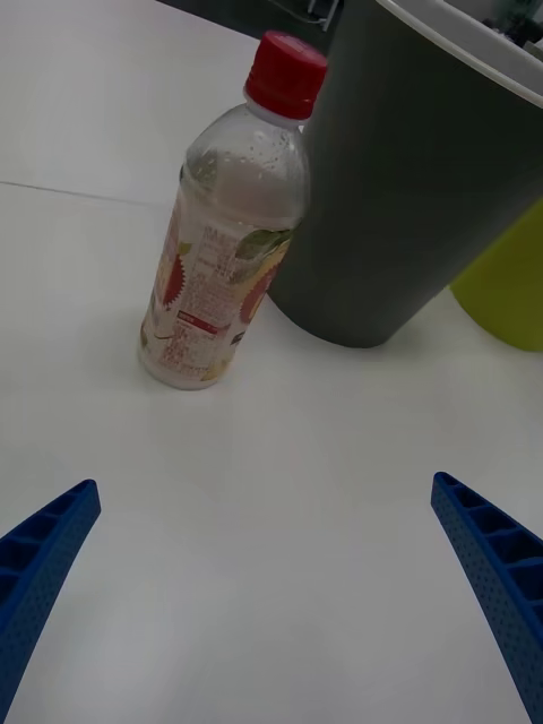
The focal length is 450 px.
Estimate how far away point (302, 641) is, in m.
0.24
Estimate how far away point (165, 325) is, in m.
0.28
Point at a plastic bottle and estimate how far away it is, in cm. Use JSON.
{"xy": [240, 197], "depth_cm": 20.6}
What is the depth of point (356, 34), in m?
0.26
